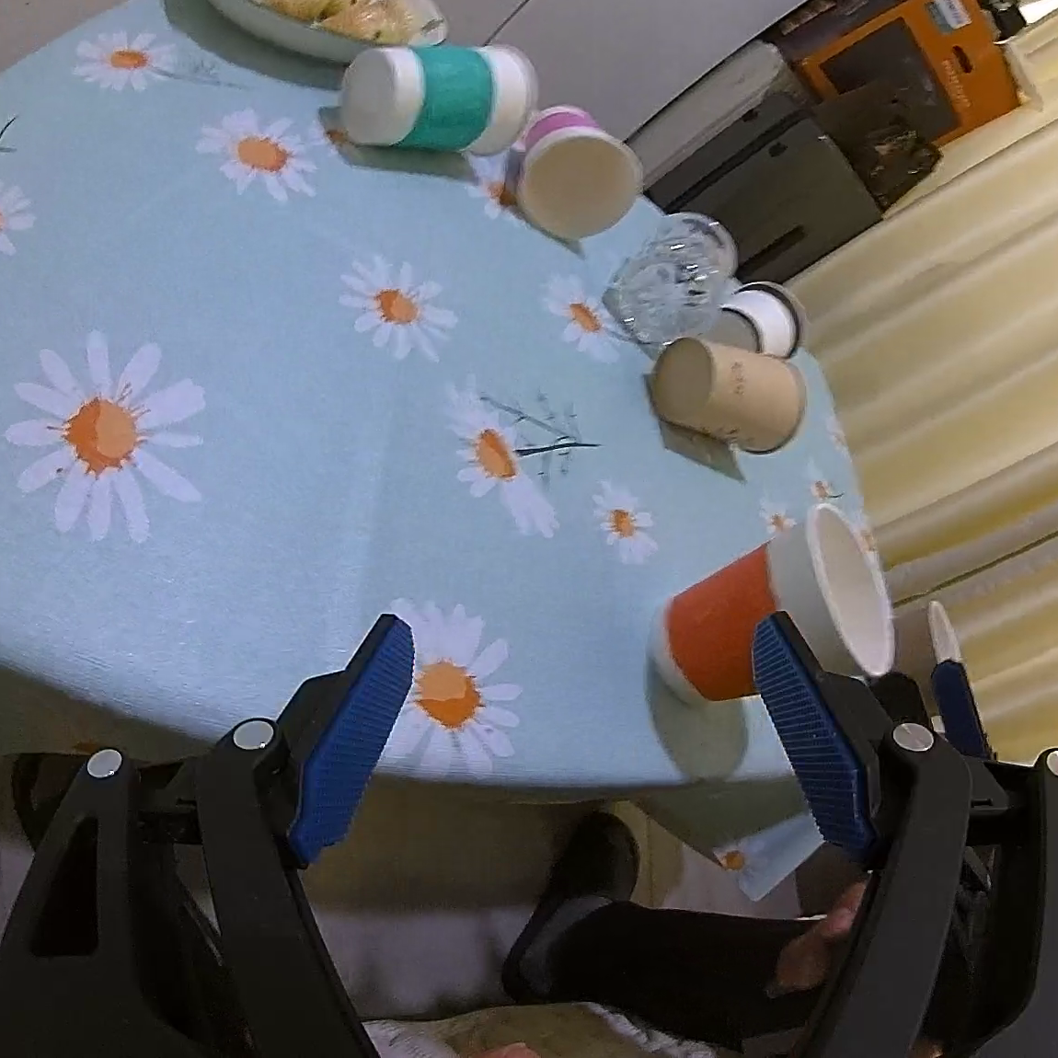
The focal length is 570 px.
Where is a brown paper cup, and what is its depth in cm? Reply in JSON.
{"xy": [734, 396], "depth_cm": 32.0}
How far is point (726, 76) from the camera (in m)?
1.25
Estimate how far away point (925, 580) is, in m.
0.93
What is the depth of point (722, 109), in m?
1.24
